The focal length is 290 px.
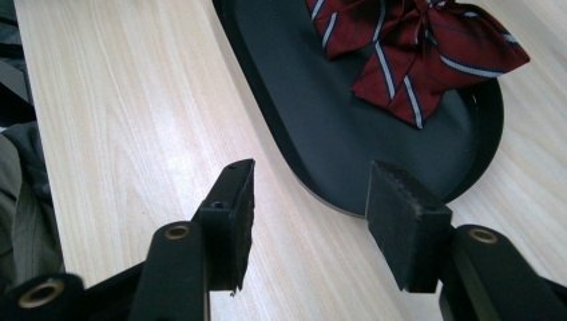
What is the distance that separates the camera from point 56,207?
0.811 feet

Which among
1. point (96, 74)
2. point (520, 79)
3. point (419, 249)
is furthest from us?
point (96, 74)

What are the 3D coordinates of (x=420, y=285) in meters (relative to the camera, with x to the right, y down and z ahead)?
(0.036, 0.032, 0.075)

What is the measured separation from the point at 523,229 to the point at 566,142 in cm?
7.2

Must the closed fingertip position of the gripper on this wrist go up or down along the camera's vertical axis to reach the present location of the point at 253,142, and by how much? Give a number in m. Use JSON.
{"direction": "up", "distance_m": 0.024}

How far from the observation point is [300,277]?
0.209 meters

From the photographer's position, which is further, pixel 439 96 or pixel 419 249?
pixel 439 96

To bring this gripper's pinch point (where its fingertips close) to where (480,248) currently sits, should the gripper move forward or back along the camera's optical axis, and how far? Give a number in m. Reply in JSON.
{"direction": "back", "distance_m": 0.050}

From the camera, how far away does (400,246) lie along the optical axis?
0.258 ft

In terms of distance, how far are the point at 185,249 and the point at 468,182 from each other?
19.6 cm

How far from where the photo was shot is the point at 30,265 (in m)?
0.298

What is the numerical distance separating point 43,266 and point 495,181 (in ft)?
1.405

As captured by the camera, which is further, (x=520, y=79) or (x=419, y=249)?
(x=520, y=79)

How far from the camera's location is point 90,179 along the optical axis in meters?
0.250

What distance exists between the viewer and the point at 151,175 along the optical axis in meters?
0.244

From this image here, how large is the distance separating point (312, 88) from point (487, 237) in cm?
19.2

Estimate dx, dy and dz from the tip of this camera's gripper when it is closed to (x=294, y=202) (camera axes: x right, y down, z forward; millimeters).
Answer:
(1, 23, 111)

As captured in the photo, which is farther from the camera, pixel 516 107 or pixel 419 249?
pixel 516 107

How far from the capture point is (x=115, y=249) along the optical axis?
0.759 feet

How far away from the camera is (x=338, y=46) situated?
230mm

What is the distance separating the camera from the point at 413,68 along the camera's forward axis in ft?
0.692

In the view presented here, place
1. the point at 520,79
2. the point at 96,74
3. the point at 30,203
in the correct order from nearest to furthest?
the point at 520,79 < the point at 96,74 < the point at 30,203

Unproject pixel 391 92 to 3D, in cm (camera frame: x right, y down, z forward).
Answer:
(8.2, -5.2, 21.8)

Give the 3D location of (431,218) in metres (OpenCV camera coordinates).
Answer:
(0.035, 0.014, 0.069)

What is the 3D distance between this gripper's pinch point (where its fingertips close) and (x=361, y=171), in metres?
0.118

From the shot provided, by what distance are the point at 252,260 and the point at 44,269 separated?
24.8cm

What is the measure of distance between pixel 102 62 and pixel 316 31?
0.209 m
